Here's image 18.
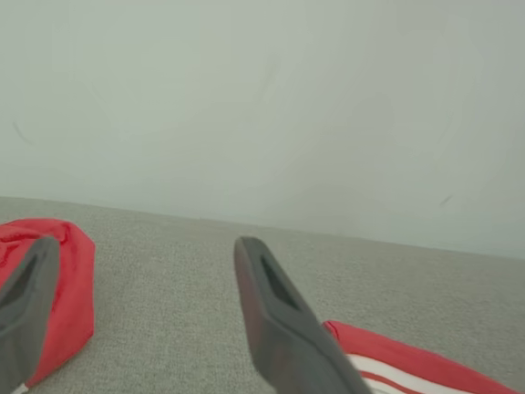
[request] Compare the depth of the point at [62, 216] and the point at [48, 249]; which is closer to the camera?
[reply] Of the two, the point at [62, 216] and the point at [48, 249], the one nearest the camera is the point at [48, 249].
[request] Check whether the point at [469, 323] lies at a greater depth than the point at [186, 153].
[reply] No
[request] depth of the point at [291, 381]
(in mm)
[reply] The point at [291, 381] sits 75 millimetres from the camera.
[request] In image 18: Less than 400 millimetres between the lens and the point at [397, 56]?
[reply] No
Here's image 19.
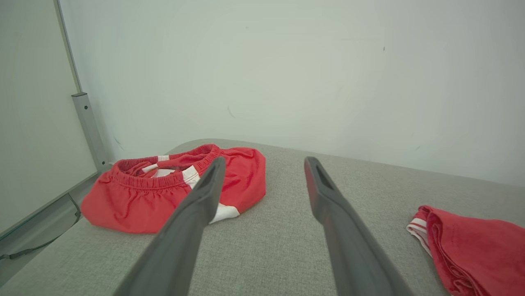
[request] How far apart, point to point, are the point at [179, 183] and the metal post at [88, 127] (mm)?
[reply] The actual distance between the point at [179, 183] and the metal post at [88, 127] is close to 593 millimetres.
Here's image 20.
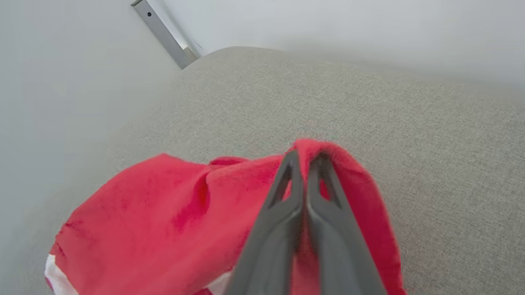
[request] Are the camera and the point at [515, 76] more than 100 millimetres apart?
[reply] Yes
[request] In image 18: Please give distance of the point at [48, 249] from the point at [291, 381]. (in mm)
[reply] The point at [48, 249] and the point at [291, 381] sit about 55 millimetres from each other.
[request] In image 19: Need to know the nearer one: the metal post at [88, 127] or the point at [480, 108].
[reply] Checking the metal post at [88, 127] against the point at [480, 108], the one with less depth is the point at [480, 108].
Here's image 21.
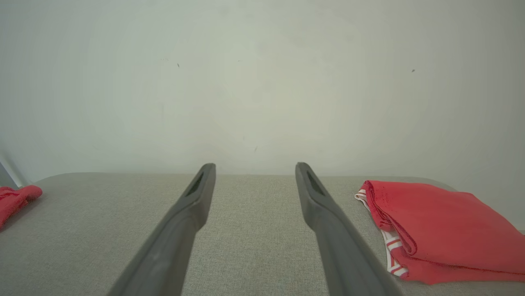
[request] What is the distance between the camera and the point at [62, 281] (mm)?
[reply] From the viewpoint of this photo, the point at [62, 281] is 228 millimetres away.
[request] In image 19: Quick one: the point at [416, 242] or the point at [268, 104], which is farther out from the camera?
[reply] Between the point at [416, 242] and the point at [268, 104], the one that lies farther from the camera is the point at [268, 104].
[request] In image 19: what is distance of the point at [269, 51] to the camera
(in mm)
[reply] The distance between the lens and the point at [269, 51] is 503 millimetres.
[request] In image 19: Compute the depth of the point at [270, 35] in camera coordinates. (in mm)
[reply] The camera is separated from the point at [270, 35] by 488 millimetres.
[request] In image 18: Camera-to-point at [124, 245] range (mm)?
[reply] Along the camera's viewing axis, the point at [124, 245] is 332 millimetres out.
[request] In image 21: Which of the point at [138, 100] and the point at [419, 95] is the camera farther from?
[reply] Checking the point at [138, 100] against the point at [419, 95], the farther from the camera turns out to be the point at [138, 100].
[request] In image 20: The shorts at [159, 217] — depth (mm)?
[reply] The distance between the lens and the shorts at [159, 217] is 230 millimetres.
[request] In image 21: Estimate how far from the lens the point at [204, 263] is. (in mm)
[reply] The picture puts the point at [204, 263] at a depth of 243 millimetres.
